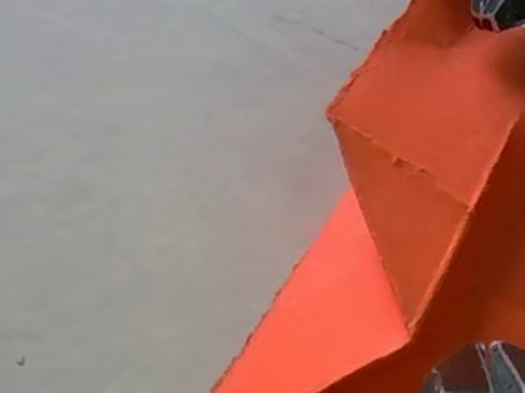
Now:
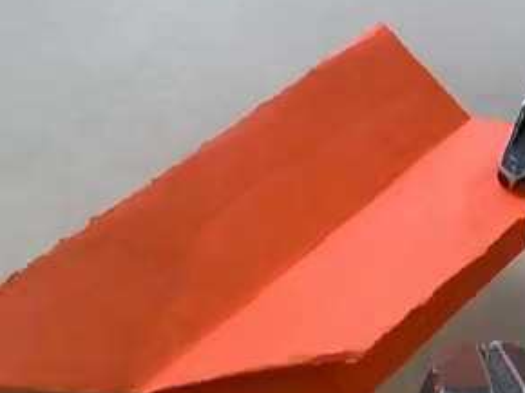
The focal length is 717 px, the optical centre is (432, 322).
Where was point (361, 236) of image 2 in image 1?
moved
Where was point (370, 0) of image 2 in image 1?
out of view
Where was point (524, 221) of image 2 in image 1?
moved
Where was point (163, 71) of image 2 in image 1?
out of view
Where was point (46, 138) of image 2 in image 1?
out of view
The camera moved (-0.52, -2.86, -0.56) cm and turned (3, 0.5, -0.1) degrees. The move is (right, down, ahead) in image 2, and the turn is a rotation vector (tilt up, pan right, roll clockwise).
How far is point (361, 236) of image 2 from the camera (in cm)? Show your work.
Match in image 1: it moved, so can't triangulate
Depth by eye ≈ 17.6 cm
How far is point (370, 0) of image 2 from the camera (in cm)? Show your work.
Match in image 1: out of view, so can't triangulate
Depth by eye ≈ 26.8 cm
